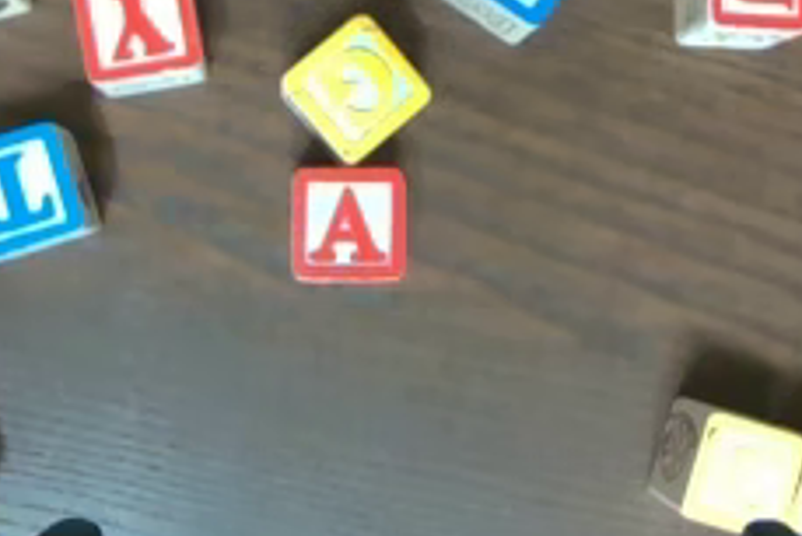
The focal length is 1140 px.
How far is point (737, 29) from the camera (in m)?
0.32
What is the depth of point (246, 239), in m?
0.33
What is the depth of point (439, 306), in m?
0.34
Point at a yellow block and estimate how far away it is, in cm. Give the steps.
Location: (355, 92)
Opposite edges: (317, 46), (391, 134)
Apparent size = √((391 − 317)² + (134 − 46)²) = 115 px
True size ≈ 3.1 cm
Depth = focal length × true size ÷ apparent size = 1140 × 3.1 ÷ 115 = 30.7 cm
